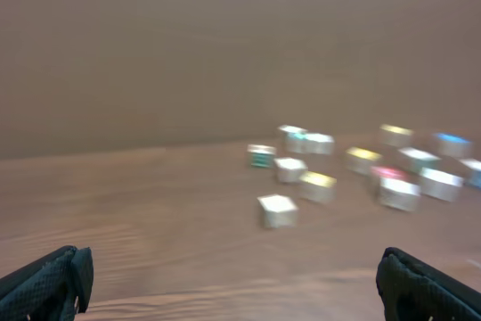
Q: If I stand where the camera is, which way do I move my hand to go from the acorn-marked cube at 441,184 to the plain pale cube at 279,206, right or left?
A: Left.
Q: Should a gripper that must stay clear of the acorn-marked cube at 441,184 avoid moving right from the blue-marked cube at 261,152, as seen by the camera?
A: Yes.
